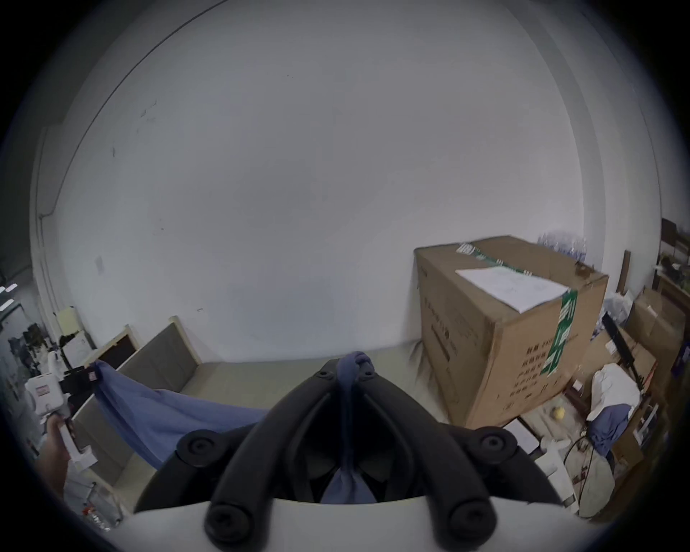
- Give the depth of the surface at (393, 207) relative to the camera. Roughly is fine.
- Depth: 0.83 meters.
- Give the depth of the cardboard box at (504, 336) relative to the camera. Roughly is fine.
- Depth: 0.32 meters.
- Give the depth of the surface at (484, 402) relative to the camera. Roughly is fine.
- Depth: 0.39 meters.
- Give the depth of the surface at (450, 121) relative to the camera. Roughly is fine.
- Depth: 0.67 meters.
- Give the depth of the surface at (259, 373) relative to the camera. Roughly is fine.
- Depth: 1.00 meters.
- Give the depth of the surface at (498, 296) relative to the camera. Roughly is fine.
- Depth: 0.38 meters.
